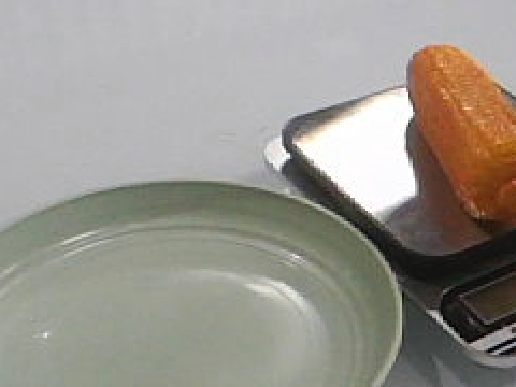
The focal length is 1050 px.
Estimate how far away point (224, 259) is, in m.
0.505
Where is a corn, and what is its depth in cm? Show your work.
Pixel: (486, 151)
Edge pixels: (435, 153), (515, 108)
Apparent size = √((515 - 435)² + (153 - 108)²) = 92 px
True size ≈ 4.4 cm
Distance from the camera = focal length × true size / apparent size = 1050 × 4.4 / 92 = 50.2 cm
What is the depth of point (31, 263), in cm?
48.3
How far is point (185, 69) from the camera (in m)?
0.680
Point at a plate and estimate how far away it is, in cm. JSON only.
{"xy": [115, 345], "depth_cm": 45.7}
